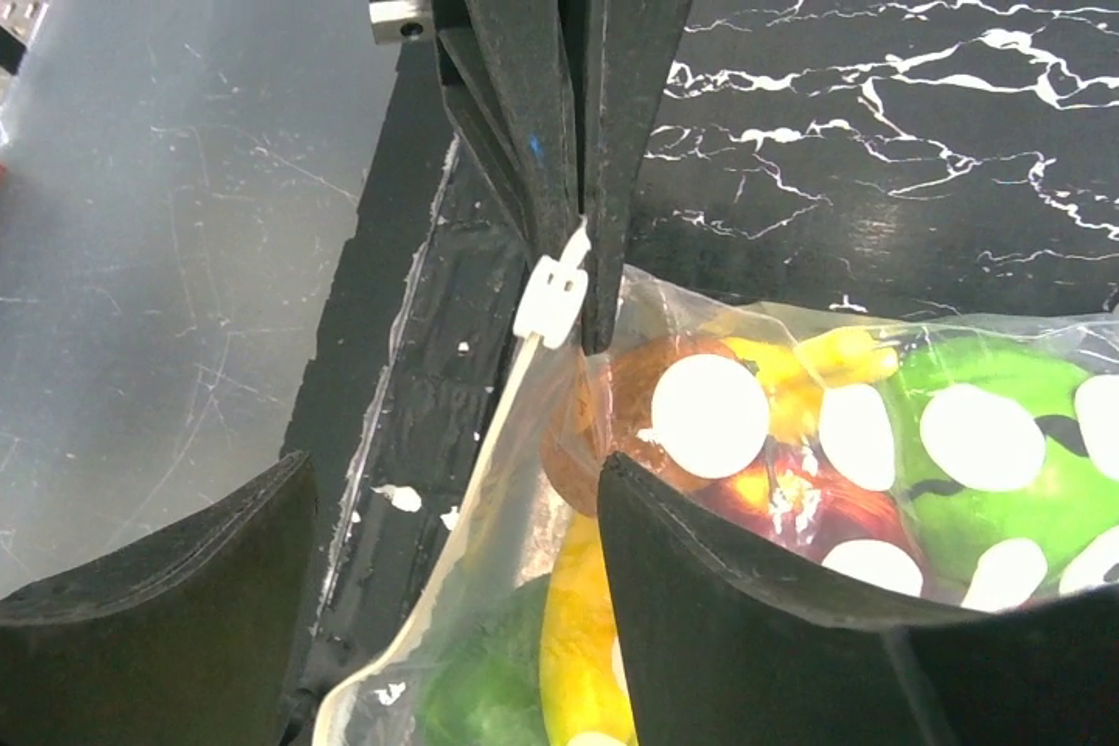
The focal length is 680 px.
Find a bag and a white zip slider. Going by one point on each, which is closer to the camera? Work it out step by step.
Bag: at (950, 449), depth: about 17.7 cm
White zip slider: at (557, 283), depth: about 13.1 cm
Compare the depths: 13.1 < 17.7
Closer to the camera: white zip slider
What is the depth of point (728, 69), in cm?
37.8
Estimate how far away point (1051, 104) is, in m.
0.32
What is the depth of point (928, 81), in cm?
34.1
